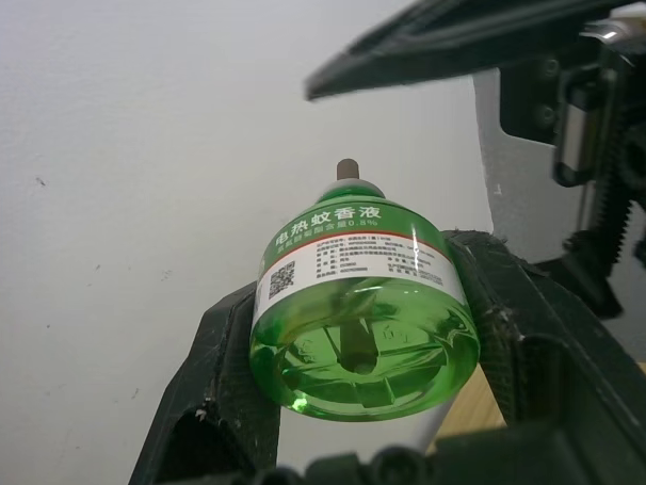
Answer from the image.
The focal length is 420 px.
depth of the green liquid bottle @ (x=359, y=311)
(in centimeters) Digits only.
7.0

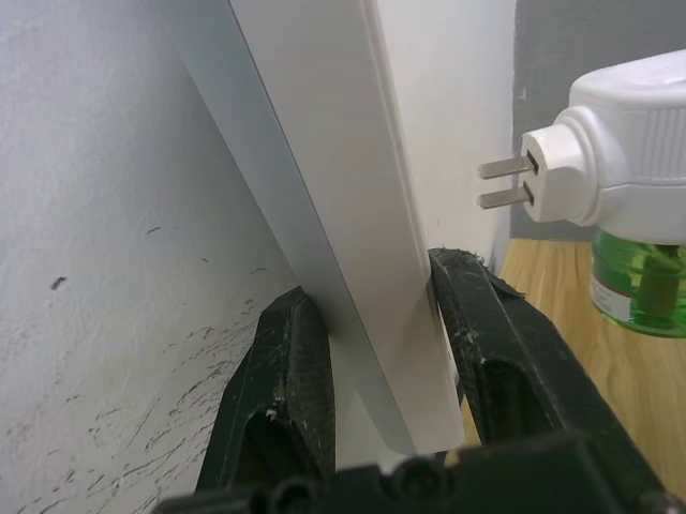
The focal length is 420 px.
depth of the surface at (x=24, y=456)
(in centimeters) Digits only.
7.3

